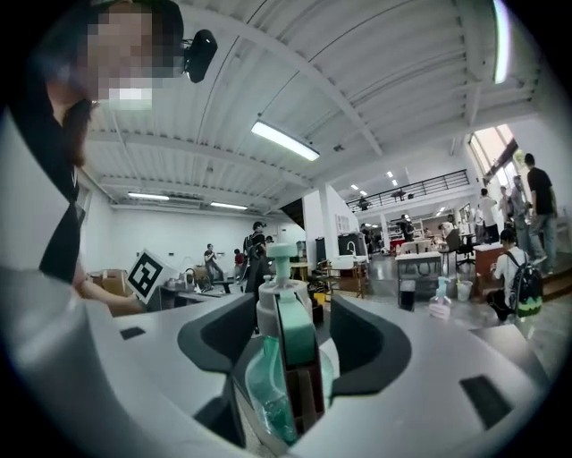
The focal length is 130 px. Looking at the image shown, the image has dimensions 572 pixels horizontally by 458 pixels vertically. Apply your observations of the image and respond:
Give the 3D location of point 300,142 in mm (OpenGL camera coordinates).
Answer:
(168, 1249, -1771)

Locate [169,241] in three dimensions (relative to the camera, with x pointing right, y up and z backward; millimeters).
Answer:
(-3976, -449, -3610)

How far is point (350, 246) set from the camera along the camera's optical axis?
2764 mm

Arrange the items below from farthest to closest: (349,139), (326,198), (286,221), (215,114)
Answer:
(286,221) → (326,198) → (349,139) → (215,114)

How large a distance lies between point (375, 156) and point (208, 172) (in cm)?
354.9

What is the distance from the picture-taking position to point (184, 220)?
3.922m

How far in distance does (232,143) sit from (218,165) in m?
0.727

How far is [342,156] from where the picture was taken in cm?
250.7

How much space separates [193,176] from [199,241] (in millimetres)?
2330

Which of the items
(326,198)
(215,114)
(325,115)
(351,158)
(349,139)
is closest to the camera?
(215,114)

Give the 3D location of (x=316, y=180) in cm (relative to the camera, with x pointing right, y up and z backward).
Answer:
(70.7, 123.2, -330.4)

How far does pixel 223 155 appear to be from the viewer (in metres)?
2.120

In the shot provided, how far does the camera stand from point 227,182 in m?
3.230

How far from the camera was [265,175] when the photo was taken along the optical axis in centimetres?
313.3

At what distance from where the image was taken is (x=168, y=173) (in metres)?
2.367

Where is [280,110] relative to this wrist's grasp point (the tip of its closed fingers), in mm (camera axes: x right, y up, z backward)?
(-113, 1633, -1362)

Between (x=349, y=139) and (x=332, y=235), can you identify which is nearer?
(x=349, y=139)

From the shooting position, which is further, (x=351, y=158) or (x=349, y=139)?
(x=351, y=158)

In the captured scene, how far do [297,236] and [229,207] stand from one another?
3180mm

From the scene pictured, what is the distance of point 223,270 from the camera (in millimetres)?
4406

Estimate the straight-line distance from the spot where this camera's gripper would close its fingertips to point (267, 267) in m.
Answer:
1.172

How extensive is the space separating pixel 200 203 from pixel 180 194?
2.472ft

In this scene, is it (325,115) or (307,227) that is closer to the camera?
(325,115)

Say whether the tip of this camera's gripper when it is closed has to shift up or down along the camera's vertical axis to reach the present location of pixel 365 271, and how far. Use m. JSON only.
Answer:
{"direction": "down", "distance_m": 0.807}

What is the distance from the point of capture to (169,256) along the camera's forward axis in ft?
11.679

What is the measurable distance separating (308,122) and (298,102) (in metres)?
0.377

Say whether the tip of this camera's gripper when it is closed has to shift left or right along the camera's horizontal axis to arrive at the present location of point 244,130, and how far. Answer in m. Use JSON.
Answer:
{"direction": "left", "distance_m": 0.676}
